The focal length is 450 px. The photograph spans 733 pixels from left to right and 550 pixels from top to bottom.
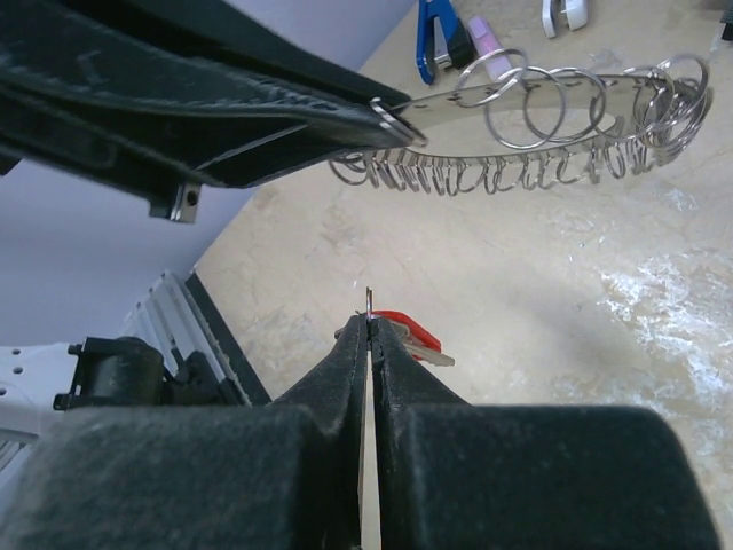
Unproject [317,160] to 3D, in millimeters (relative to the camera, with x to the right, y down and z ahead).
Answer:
(-21, -45, 170)

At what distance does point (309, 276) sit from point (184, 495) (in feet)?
1.580

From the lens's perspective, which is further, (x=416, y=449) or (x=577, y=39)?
(x=577, y=39)

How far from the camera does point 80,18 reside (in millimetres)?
109

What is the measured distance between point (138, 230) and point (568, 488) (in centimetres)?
69.4

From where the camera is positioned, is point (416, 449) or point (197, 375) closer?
point (416, 449)

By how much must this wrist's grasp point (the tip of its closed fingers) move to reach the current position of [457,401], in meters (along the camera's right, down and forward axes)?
(0.016, 0.006, -0.069)

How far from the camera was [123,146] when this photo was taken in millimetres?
144

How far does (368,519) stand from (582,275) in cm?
28.5

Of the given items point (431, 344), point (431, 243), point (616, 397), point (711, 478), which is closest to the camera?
point (431, 344)

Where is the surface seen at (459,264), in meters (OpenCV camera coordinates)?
(0.076, -0.015, 0.402)

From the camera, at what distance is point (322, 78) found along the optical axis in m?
0.138

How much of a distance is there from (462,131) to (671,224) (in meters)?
0.234

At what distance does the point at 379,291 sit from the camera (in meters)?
0.439

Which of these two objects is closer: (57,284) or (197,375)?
(197,375)

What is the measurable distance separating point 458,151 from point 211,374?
36.9 cm

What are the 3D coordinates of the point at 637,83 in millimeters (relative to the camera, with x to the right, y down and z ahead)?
(77, -58, 130)

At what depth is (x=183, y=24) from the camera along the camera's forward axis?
0.123 m

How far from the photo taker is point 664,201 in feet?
1.069

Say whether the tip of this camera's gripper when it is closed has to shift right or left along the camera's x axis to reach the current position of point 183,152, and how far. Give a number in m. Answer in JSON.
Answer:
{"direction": "left", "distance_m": 0.065}

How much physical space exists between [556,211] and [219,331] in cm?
40.6

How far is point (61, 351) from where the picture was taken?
0.361 metres

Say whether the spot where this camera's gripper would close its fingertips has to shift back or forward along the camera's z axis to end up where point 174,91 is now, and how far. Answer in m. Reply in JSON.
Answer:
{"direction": "back", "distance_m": 0.027}

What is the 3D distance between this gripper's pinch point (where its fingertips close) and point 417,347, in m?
0.023

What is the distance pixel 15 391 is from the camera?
328 millimetres

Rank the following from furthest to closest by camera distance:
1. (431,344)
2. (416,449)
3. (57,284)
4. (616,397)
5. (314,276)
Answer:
(57,284), (314,276), (616,397), (431,344), (416,449)

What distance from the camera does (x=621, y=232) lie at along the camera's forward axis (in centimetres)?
33.3
